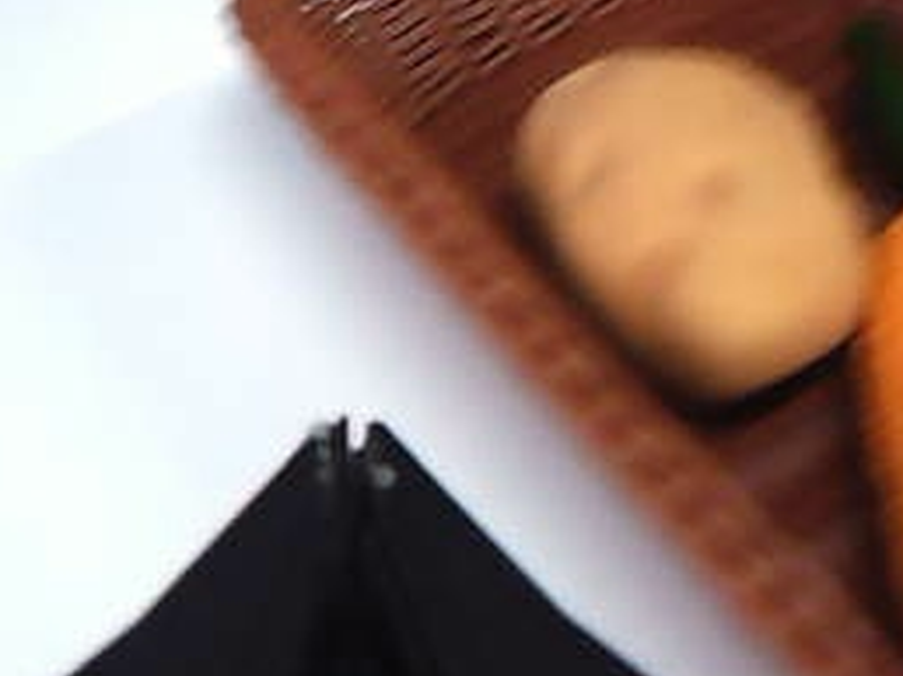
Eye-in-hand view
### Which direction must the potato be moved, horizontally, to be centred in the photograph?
Left

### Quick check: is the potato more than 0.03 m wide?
Yes

